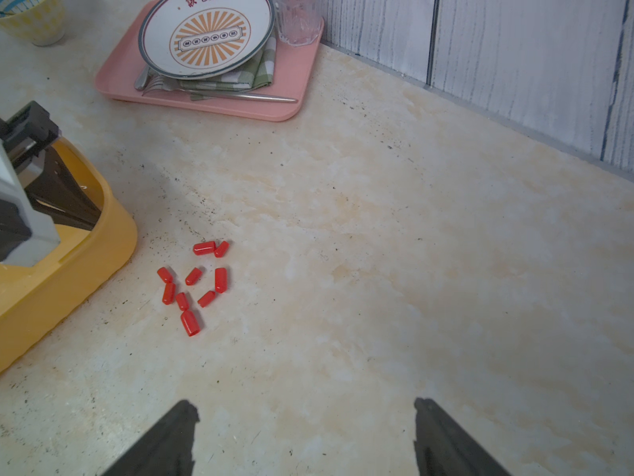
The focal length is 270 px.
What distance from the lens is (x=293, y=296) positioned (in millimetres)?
269

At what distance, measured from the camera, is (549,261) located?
28.6 centimetres

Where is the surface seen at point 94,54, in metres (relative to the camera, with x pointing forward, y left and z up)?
(0.419, 0.351, 0.269)

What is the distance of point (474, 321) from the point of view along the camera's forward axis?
260 mm

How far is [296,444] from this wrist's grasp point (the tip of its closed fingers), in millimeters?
166

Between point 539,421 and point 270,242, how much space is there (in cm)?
28.5

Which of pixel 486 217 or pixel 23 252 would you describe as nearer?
pixel 23 252

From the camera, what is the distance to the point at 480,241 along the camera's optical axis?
29.5 cm

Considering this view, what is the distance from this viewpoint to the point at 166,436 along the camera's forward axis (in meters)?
0.070

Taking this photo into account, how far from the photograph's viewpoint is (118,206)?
0.825 feet

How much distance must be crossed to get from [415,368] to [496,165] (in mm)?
249

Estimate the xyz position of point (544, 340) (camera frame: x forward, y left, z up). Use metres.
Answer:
(0.254, -0.213, -0.090)

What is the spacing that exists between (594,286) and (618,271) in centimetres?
3.3

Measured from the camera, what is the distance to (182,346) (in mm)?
248

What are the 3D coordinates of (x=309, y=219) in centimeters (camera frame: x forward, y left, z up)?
(30.3, 0.9, 1.8)

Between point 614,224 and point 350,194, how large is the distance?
28.7 centimetres

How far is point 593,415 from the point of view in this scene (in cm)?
22.9

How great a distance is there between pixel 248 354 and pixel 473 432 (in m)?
0.205

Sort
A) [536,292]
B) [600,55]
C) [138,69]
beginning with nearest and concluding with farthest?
1. [536,292]
2. [600,55]
3. [138,69]

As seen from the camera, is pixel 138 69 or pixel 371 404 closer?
pixel 371 404

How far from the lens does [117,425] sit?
22.1cm

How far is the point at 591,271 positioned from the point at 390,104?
286mm

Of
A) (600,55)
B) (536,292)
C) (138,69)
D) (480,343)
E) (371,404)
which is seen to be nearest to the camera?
(371,404)

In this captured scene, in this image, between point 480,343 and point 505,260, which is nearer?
point 480,343

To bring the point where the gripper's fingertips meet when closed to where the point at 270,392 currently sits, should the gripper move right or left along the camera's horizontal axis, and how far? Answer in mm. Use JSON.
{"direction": "left", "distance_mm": 39}

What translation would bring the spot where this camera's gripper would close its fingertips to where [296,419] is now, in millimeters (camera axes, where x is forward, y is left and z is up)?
(132, 15, -93)

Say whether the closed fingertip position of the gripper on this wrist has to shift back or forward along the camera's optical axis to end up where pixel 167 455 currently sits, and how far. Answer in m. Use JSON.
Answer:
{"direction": "back", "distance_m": 0.023}
